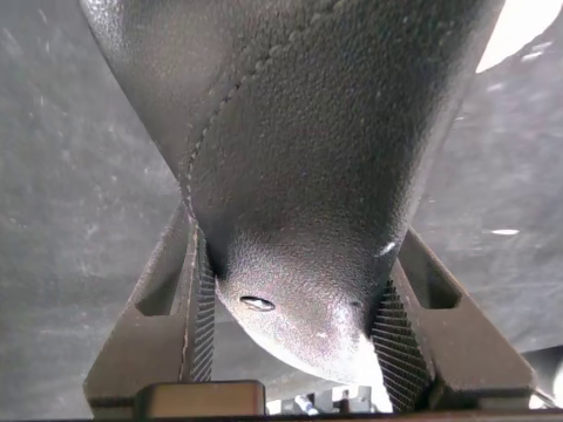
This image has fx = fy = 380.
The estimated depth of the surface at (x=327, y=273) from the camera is 8.3 cm.
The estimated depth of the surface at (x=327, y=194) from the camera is 6.7 cm.
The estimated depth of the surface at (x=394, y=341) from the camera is 8.6 cm.
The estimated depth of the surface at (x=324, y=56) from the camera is 5.1 cm.
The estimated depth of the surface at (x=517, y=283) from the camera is 36.7 cm.
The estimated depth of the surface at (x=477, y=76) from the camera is 20.7 cm.
